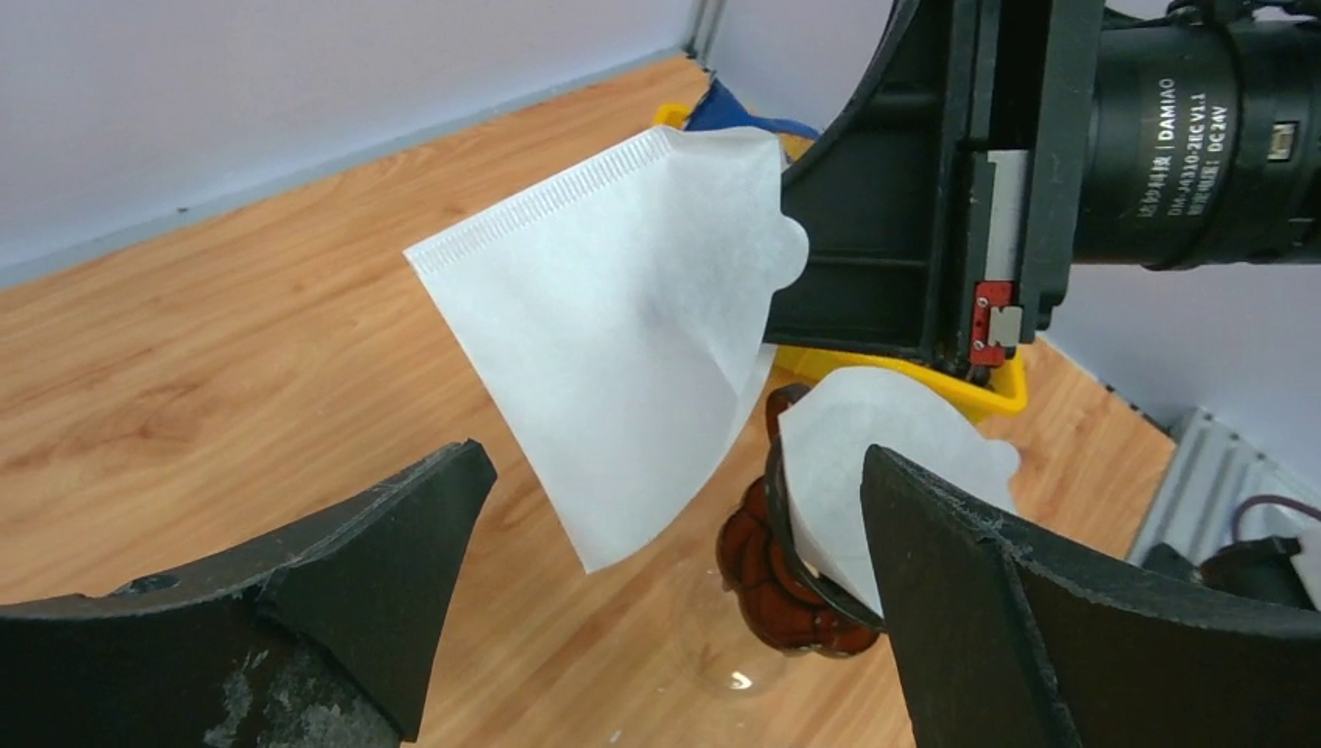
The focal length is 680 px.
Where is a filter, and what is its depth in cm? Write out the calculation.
Location: (623, 312)
Endpoints: (502, 412), (806, 237)
Span in the image = √((806 - 502)² + (412 - 237)²) = 351 px
True span ≈ 10.3 cm
Distance = focal length × true span / span in the image = 680 × 10.3 / 351 = 20.0 cm
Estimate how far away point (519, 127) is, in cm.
68.3
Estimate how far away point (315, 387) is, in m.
0.471
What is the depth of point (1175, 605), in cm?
6.8
